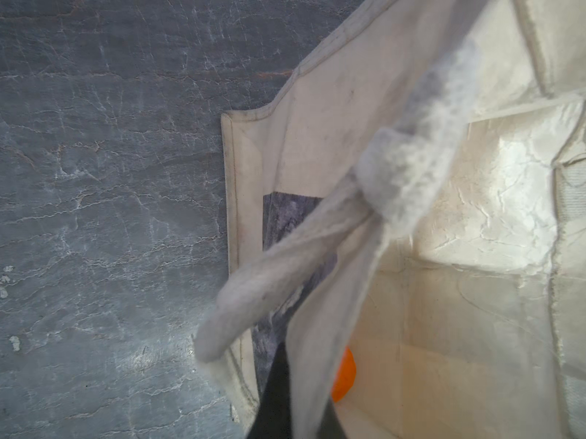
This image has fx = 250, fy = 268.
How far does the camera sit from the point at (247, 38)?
Approximately 0.296 m.

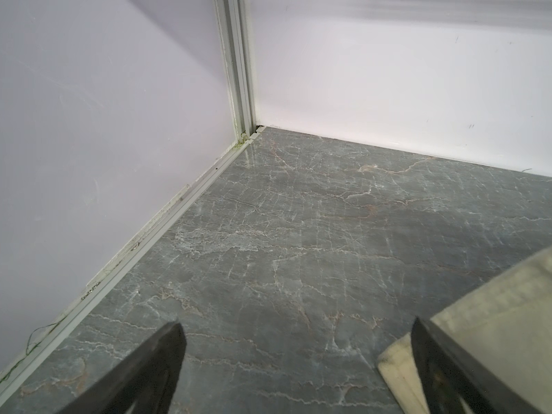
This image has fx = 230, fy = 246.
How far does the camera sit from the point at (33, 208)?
Approximately 0.227 m.

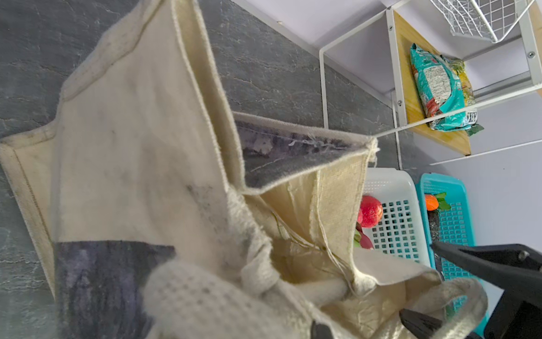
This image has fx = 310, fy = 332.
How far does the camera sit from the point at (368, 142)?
Approximately 0.150 m.

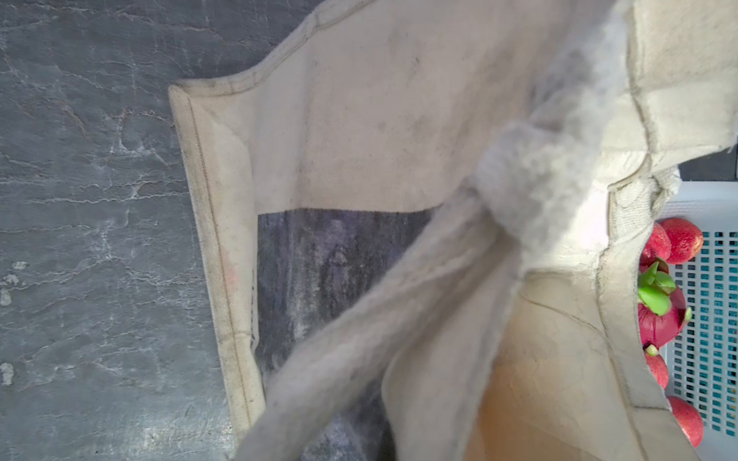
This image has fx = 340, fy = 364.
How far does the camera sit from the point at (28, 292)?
Approximately 0.257 m.

